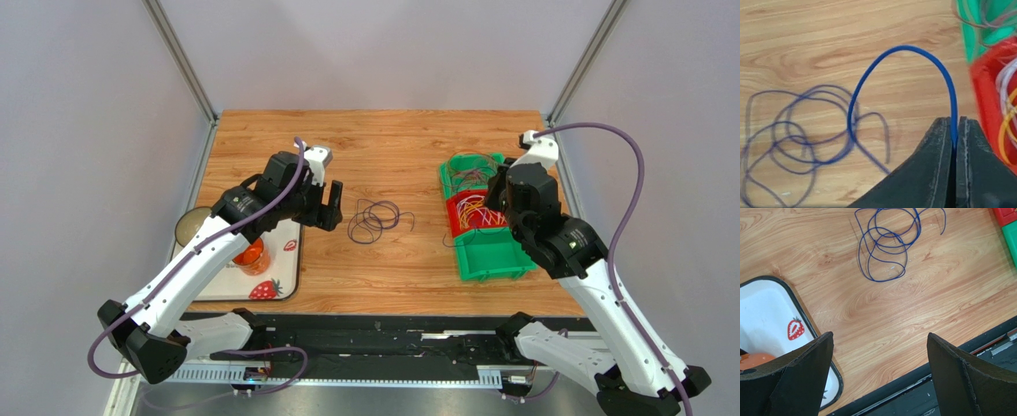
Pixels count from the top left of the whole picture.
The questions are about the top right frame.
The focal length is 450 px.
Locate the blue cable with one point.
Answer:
[906,47]

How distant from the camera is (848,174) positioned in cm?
49.6

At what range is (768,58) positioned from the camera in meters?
0.572

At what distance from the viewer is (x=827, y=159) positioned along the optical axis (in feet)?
1.673

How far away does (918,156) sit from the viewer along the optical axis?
0.110m

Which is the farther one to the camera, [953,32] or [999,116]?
[953,32]

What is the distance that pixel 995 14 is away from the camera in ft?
1.468

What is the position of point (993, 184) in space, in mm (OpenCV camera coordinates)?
(23, 16, 88)

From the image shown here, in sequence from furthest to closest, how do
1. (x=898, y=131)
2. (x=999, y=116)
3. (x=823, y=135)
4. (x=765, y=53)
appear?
(x=765, y=53)
(x=823, y=135)
(x=898, y=131)
(x=999, y=116)

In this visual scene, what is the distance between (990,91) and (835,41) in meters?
0.211

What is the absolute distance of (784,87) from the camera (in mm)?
553

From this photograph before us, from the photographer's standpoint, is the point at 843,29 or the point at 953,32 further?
the point at 843,29

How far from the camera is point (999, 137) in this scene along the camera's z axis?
401 mm

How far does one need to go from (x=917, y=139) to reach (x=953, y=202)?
1.257 ft

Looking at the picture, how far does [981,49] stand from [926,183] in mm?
348

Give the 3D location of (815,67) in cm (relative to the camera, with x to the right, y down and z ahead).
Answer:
(-7.1, -4.4, 54.5)

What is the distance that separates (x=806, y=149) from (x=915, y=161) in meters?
0.427

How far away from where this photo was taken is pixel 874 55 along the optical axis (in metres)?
0.521
